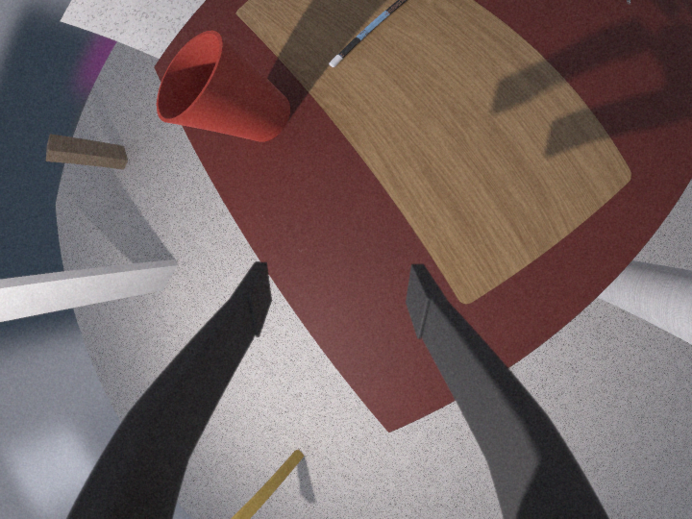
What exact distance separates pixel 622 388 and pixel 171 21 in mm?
1896

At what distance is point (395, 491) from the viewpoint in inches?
41.14

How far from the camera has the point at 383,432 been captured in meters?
1.04

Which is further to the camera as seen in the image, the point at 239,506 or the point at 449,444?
the point at 239,506

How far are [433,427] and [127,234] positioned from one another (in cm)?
238.0

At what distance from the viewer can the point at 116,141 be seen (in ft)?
5.84

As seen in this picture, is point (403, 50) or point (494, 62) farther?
point (403, 50)

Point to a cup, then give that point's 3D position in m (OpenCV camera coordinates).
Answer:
(225,93), at (-0.088, -0.120, 0.163)

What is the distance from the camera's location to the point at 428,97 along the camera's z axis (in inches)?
7.88

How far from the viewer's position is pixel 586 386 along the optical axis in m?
0.72

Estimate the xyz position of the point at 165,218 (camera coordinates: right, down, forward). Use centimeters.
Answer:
(-112.2, -25.4, 145.9)

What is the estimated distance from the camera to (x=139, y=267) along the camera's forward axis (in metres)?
1.19

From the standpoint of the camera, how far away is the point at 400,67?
0.20 m

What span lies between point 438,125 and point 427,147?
22 millimetres

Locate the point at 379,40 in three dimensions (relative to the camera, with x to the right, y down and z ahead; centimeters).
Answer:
(3.2, -21.2, 20.9)

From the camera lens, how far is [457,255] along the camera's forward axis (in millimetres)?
205

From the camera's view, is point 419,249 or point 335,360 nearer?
point 419,249

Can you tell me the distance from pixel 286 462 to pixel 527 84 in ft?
5.15

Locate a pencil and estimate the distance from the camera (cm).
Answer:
(365, 32), 20.6 cm
